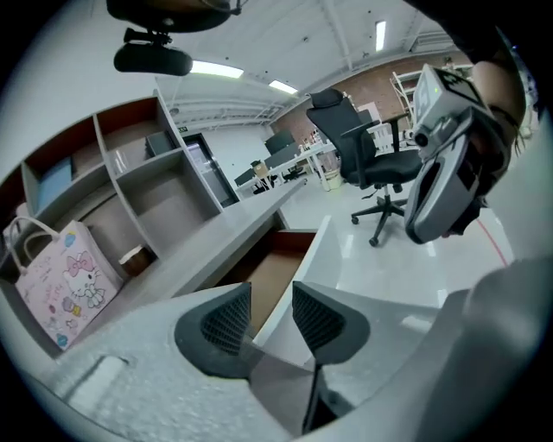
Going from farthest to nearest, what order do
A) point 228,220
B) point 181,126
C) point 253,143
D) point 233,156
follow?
point 253,143
point 233,156
point 181,126
point 228,220

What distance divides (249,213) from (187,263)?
0.404 feet

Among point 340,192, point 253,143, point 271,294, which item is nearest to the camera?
point 271,294

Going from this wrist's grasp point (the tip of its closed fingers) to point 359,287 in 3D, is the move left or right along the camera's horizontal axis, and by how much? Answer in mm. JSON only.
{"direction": "right", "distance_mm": 506}

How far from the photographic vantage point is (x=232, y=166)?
3.543m

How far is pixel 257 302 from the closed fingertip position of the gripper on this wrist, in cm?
14.3

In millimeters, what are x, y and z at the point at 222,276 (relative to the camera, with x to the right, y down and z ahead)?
(-81, 91, 191)

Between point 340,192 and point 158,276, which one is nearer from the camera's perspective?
point 158,276

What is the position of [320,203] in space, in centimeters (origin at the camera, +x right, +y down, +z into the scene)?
(72.3, -25.0, 190.7)

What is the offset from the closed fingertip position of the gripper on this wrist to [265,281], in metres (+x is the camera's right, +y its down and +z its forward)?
(-0.023, 0.069, 0.131)

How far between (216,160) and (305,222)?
3038mm

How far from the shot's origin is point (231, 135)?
3.561 meters

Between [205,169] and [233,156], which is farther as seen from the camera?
[233,156]

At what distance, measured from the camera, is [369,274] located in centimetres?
67.7

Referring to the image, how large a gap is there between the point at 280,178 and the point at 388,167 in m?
2.761

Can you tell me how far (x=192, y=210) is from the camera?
0.494 m

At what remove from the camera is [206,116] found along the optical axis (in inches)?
105.71

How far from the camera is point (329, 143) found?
68.00 inches

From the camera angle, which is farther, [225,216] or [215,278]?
[225,216]

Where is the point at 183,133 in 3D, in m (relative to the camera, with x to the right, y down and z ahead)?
(-2.247, -2.166, 2.518)

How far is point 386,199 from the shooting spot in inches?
33.47

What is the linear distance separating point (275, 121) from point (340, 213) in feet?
16.155

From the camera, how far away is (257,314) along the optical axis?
0.191 m

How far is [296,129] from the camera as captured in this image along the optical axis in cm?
425.5

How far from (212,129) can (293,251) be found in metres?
4.336

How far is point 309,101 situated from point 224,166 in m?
3.654

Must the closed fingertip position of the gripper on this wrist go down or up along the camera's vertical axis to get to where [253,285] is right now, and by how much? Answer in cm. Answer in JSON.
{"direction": "down", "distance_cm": 7.6}
